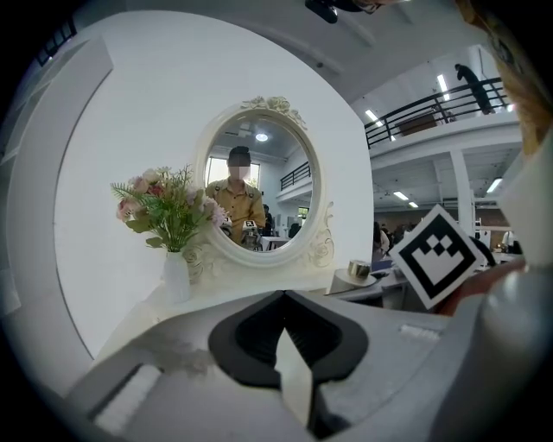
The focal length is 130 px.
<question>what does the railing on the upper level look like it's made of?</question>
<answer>it looks like dark painted metal.</answer>
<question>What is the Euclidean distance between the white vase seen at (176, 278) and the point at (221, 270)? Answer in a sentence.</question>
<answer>The distance separating the white vase seen at (176, 278) and the point at (221, 270) is roughly 15.3 centimetres.</answer>
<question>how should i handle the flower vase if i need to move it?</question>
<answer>gently, keeping it upright</answer>
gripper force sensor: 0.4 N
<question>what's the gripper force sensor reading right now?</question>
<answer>it's reading 0.4 N.</answer>
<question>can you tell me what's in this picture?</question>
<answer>a fisheye view past a dark gripper shows a vanity with an ornate oval mirror, a vase of flowers, and a black and white marker held off to the right, with a big open room behind.</answer>
